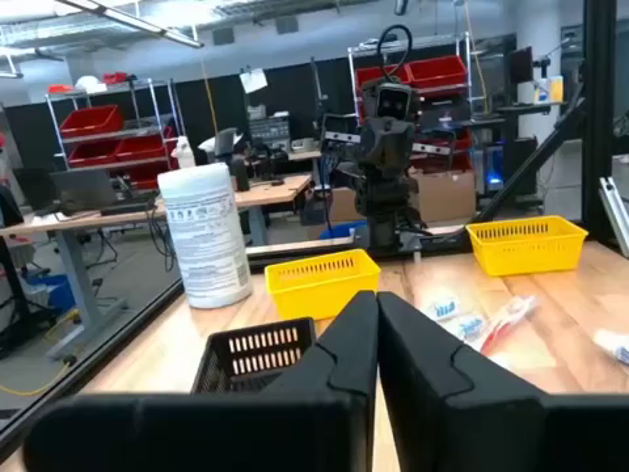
Q1. Looking down the gripper's axis, how far ahead of the tips is the mini toothpaste tube at pixel [628, 349]?
A1. 0.237 m

Q2. Operator check: the mini toothpaste tube at pixel [628, 349] left or right of TCP?
A2. right

Q3. vertical distance from gripper axis to the mini toothpaste tube at pixel [628, 349] (end-effector frame)?
A3. 0.173 m down

